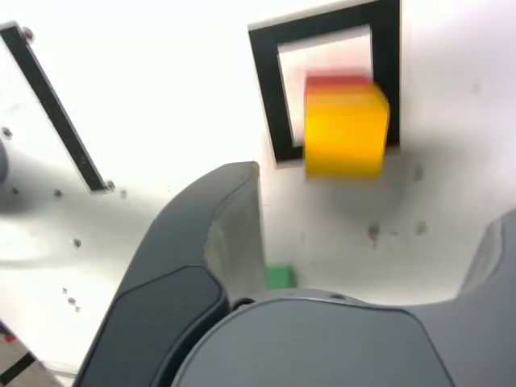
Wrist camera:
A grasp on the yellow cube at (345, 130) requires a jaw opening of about 0.043 m.
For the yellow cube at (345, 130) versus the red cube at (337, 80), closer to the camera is the yellow cube.
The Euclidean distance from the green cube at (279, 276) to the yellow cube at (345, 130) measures 0.193 m.
